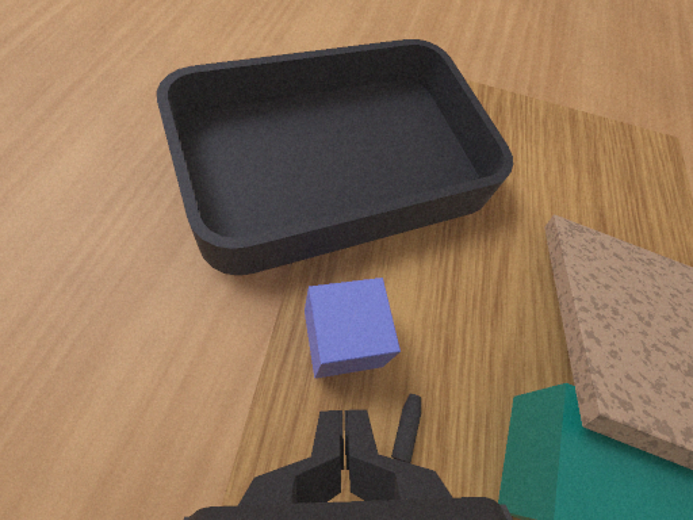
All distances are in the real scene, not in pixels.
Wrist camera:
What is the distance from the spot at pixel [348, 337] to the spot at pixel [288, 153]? about 12.6 centimetres
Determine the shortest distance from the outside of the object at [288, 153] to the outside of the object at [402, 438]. about 8.2 centimetres
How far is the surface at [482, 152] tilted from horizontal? about 90°
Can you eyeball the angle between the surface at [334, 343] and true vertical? about 90°
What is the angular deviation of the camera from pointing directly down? about 27°
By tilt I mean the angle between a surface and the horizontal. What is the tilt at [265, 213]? about 0°
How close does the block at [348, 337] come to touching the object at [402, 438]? about 1.7 centimetres
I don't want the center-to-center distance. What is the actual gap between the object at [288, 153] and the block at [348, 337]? about 2.7 centimetres
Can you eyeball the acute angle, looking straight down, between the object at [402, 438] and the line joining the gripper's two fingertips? about 71°
